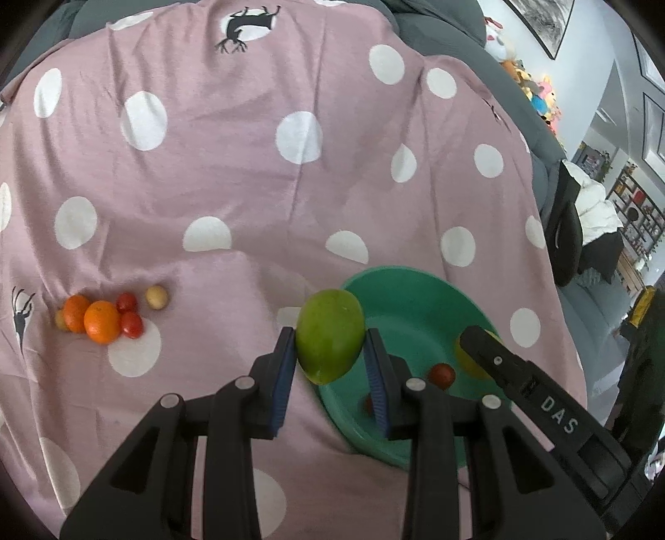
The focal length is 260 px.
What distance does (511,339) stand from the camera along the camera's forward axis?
0.347m

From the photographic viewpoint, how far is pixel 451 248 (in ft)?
1.325

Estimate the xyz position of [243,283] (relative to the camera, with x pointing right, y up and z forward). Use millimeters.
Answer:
(-96, -12, 262)

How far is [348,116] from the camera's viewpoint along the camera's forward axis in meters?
0.297

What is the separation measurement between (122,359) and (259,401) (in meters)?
0.227

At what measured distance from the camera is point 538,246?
37.2 centimetres

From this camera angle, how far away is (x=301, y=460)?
0.166 m

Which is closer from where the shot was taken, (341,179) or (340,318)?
(340,318)

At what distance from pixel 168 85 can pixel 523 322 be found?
0.621 meters

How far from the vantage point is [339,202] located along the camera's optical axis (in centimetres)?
38.5

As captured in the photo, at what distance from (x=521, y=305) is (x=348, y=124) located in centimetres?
41.4

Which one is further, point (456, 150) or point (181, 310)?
point (456, 150)

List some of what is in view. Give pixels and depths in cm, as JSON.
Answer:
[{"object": "green bowl", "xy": [416, 287], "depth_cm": 28.0}, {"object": "pink polka-dot cloth", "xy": [249, 166], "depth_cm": 28.7}, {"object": "green mango", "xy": [329, 335], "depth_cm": 10.5}]

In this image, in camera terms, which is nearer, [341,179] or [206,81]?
[206,81]

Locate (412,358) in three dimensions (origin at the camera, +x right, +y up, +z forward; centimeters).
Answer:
(9.3, -10.2, 27.9)

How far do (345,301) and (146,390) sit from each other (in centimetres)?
21.6

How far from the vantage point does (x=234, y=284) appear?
26.3 centimetres

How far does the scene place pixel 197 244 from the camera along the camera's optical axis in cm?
30.3
